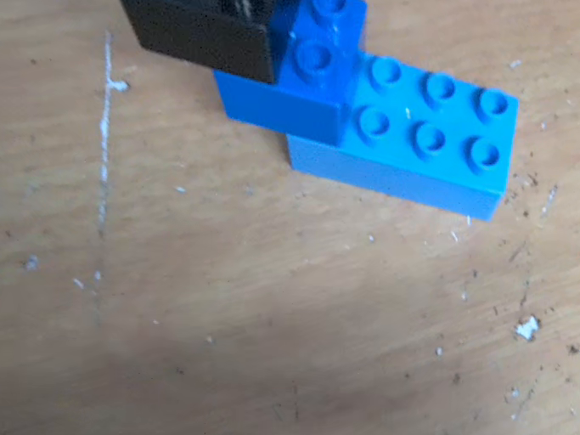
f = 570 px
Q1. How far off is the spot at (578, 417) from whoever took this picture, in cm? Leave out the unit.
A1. 15.0

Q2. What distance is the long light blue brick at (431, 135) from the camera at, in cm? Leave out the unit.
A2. 16.1

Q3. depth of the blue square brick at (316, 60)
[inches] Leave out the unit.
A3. 5.8

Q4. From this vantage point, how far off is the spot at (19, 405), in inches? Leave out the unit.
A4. 6.5

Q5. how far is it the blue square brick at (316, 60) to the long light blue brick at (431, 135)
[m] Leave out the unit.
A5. 0.037

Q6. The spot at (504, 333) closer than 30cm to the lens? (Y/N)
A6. Y

